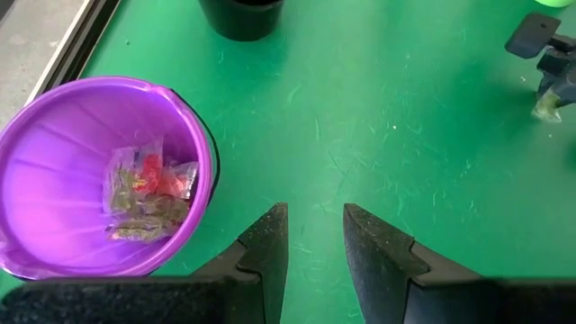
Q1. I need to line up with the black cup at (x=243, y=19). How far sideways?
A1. 6.8 centimetres to the left

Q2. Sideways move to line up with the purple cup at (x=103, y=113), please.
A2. 18.5 centimetres to the left

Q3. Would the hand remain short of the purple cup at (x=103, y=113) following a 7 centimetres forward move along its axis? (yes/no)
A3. yes

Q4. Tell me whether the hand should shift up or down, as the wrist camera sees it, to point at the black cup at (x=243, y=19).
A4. up

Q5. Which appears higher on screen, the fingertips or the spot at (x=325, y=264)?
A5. the fingertips

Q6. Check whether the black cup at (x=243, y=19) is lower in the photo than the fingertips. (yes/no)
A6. no

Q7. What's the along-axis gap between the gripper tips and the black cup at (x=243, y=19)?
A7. 29.4 centimetres

